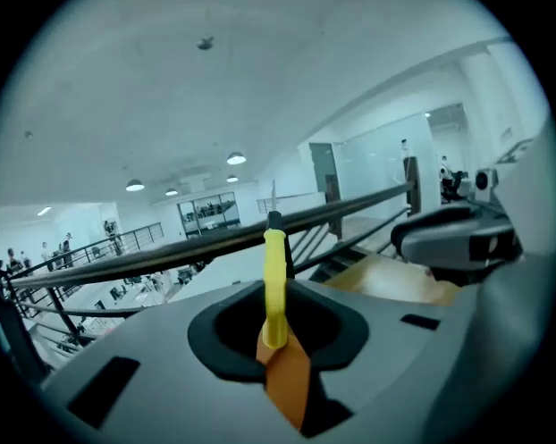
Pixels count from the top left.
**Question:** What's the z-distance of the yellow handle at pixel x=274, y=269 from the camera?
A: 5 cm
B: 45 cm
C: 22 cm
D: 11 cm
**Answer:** D

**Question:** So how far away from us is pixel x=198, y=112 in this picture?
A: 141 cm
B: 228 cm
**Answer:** B

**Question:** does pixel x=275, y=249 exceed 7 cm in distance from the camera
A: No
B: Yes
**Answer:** B

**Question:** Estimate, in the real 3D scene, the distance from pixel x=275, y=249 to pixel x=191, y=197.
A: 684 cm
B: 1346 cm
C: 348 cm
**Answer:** A

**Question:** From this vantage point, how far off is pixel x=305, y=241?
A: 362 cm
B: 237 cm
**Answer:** B

